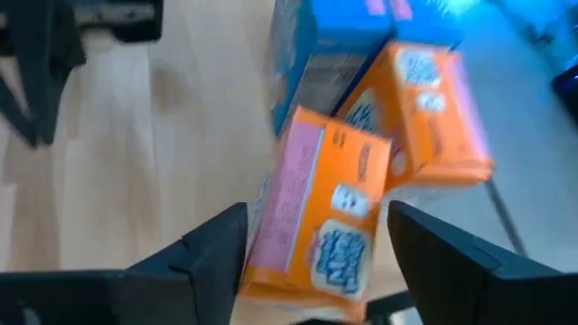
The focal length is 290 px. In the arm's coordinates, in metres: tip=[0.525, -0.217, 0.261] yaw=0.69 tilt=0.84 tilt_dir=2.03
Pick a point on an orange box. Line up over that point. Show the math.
Orange box: at (308, 269)
Where the gripper would land: (322, 211)
Offset right in the picture ≈ -0.010 m
Offset up in the picture ≈ -0.022 m
Picture right, in the arm's axes = (cos(yaw), sin(yaw)) = (cos(0.69), sin(0.69)) = (0.771, 0.637)
Picture up, in the arm's axes = (-sin(yaw), cos(yaw)) = (-0.637, 0.771)
Move = offset right × picture right + offset up × picture up = -0.010 × (0.771, 0.637) + (-0.022) × (-0.637, 0.771) = (0.006, -0.023) m
Target = tip + move = (0.525, -0.217) + (0.006, -0.023) = (0.531, -0.240) m
Length of the move = √(0.006² + (-0.023)²) = 0.024 m
Lined up before moving (within 0.02 m)? 0.024 ≥ 0.02, so no
